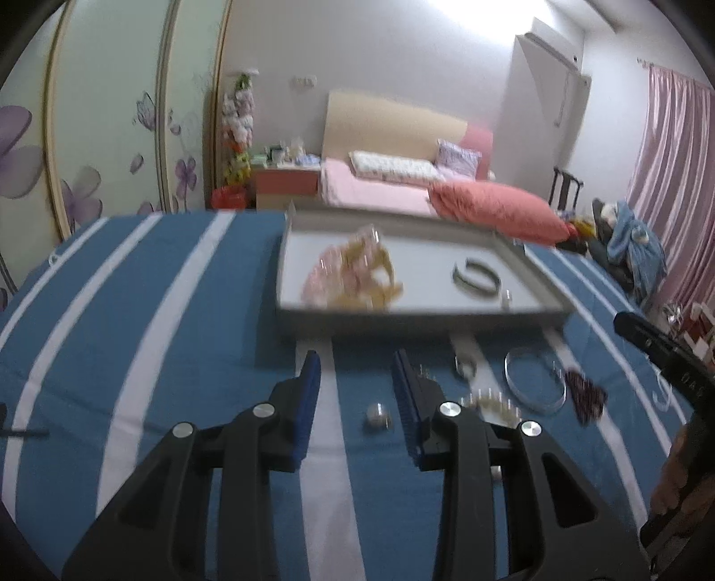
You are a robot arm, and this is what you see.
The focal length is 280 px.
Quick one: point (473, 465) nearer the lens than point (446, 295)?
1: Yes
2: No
1
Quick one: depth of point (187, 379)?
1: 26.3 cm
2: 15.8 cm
2
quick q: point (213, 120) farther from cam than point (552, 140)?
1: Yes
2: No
2
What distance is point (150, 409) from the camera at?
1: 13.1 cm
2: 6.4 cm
1
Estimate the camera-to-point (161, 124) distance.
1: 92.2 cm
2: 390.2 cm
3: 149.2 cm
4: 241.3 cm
1
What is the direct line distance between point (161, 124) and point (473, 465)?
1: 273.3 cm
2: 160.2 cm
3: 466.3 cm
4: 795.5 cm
2
